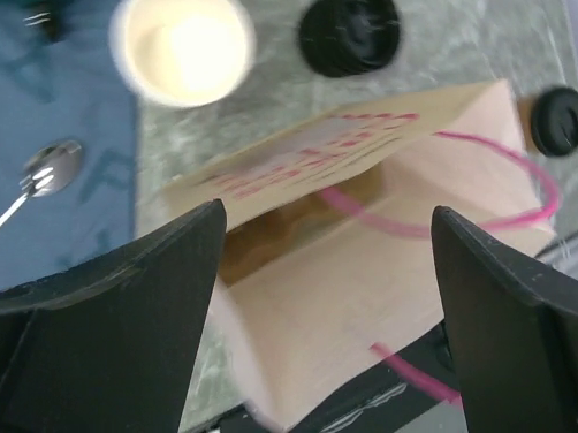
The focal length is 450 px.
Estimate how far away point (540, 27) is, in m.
0.649
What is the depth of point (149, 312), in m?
0.093
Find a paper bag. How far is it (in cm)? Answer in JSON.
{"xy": [344, 286], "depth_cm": 35.4}
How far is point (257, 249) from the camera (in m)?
0.446
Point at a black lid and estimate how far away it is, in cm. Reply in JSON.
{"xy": [560, 115], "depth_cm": 52.3}
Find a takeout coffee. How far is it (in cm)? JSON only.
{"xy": [181, 36], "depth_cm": 30.8}
